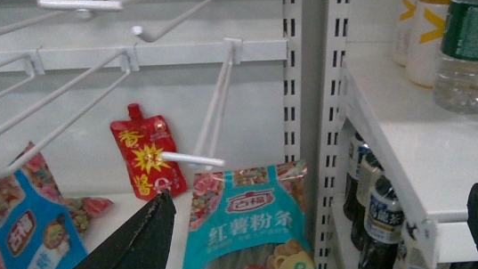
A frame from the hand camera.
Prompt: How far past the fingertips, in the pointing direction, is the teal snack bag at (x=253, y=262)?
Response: Along where the gripper points, the separation between its tips and the teal snack bag at (x=253, y=262) is 0.23 m.

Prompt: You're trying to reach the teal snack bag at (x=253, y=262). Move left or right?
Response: Measured against the claw, the teal snack bag at (x=253, y=262) lies left.

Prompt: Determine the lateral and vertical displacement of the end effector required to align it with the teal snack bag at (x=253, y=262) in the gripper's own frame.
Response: To line the gripper up with the teal snack bag at (x=253, y=262) in its own frame, it should move 0.05 m left and 0.31 m down.

